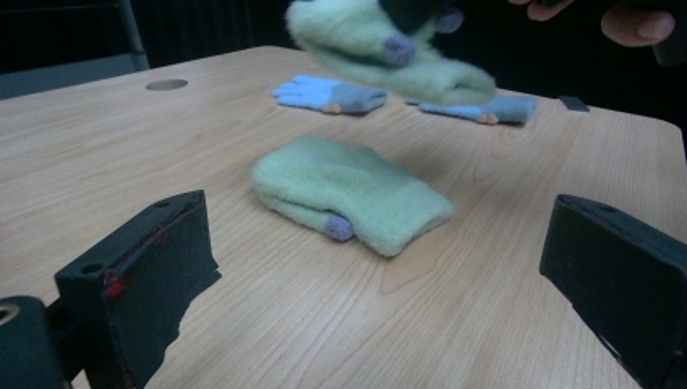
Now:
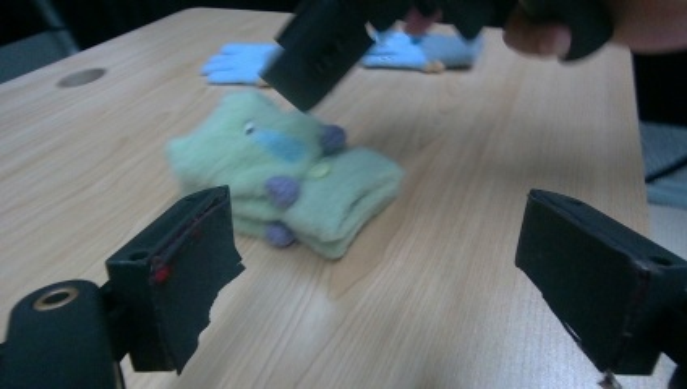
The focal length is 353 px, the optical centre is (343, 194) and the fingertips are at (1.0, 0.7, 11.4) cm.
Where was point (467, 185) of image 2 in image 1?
[518, 220]
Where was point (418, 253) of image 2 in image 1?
[469, 268]
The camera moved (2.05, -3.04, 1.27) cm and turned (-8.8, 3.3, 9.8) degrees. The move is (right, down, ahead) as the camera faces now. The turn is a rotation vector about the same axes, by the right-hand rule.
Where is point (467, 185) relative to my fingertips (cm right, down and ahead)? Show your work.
Match in image 1: (518, 220)
Lens distortion: small
With the camera's turn undone = (518, 220) rotated by (8.8, -3.3, -9.8) degrees = (492, 138)
Parallax in y = 138 - 185 = -47 px
Pixels from centre = 138 - 194 = -56 px
Depth = (focal length * move down - pixels from centre * move ahead) / parallax = (353 * (-3.04) - (-56) * 1.27) / (-47) = (-1073.12 - (-71.12)) / (-47) = -1002 / (-47) = 21.3 cm
Right of the camera = (x - centre x) * depth / focal length = (467 - 343) * 21.3 / 353 = 7.5 cm
Down from the camera = (y - centre y) * depth / focal length = (185 - 194) * 21.3 / 353 = -0.5 cm
From the fingertips = (right, down, depth) - fingertips = (7.5, -0.5, 21.3) - (1.0, 0.7, 11.4) = (6.5, -1.2, 9.9) cm
Is that point where the fingertips would close? no
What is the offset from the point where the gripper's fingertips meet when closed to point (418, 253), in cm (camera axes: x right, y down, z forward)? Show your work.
Match in image 1: (469, 268)
Lens distortion: small
With the camera's turn undone = (469, 268) rotated by (8.8, -3.3, -9.8) degrees = (451, 192)
Parallax in y = 192 - 253 = -61 px
Pixels from centre = 192 - 194 = -2 px
Depth = (focal length * move down - pixels from centre * move ahead) / parallax = (353 * (-3.04) - (-2) * 1.27) / (-61) = (-1073.12 - (-2.54)) / (-61) = -1070.58 / (-61) = 17.6 cm
Right of the camera = (x - centre x) * depth / focal length = (418 - 343) * 17.6 / 353 = 3.7 cm
Down from the camera = (y - centre y) * depth / focal length = (253 - 194) * 17.6 / 353 = 2.9 cm
From the fingertips = (right, down, depth) - fingertips = (3.7, 2.9, 17.6) - (1.0, 0.7, 11.4) = (2.7, 2.2, 6.2) cm
Is that point where the fingertips would close? no
